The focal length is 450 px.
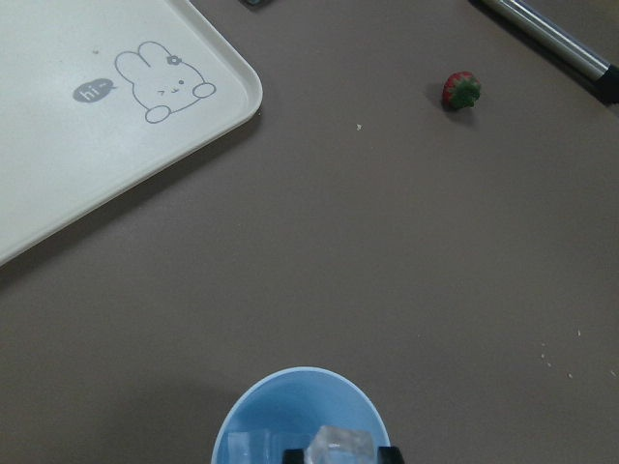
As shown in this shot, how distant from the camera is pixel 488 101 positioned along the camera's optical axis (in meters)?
0.430

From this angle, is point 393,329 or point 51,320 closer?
point 51,320

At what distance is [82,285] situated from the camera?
260mm

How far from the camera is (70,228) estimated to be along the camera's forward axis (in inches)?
10.63

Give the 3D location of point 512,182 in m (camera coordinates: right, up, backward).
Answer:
(0.178, 0.046, -0.397)

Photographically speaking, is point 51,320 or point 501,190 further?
point 501,190

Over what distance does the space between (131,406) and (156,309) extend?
0.054 meters

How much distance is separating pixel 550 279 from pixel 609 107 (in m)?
0.247

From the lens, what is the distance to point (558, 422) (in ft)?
1.038

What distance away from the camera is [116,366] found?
249 millimetres

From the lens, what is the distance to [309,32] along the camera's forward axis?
1.297ft

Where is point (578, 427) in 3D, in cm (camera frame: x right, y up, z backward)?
(19.2, -13.8, -32.0)

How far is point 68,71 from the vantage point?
309 millimetres

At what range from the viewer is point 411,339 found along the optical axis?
0.308 meters

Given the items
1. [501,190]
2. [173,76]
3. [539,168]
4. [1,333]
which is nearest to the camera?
[1,333]

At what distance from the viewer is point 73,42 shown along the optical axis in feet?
1.048

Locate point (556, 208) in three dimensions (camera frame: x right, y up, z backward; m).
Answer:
(0.220, 0.023, -0.400)

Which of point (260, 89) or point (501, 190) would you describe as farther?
point (501, 190)

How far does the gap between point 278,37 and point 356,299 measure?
0.762ft

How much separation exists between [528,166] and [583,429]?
0.222 m

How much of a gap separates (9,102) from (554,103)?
478 mm

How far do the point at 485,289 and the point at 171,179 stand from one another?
0.243 m

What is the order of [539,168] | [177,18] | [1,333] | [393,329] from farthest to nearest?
1. [539,168]
2. [177,18]
3. [393,329]
4. [1,333]
